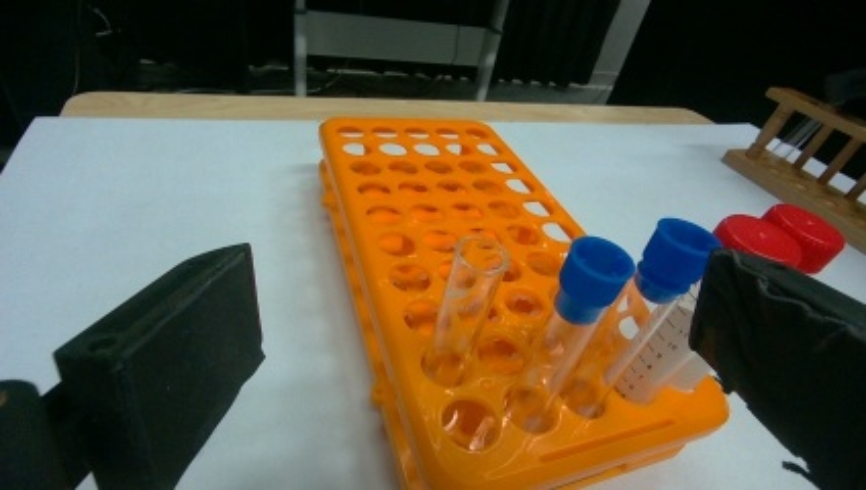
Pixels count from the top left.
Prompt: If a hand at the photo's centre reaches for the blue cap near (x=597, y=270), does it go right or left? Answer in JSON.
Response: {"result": "right"}

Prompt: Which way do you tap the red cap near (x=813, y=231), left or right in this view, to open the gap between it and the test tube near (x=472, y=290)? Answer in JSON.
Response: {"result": "right"}

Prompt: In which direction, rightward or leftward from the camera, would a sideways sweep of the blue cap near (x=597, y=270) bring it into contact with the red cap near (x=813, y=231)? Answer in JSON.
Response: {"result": "rightward"}

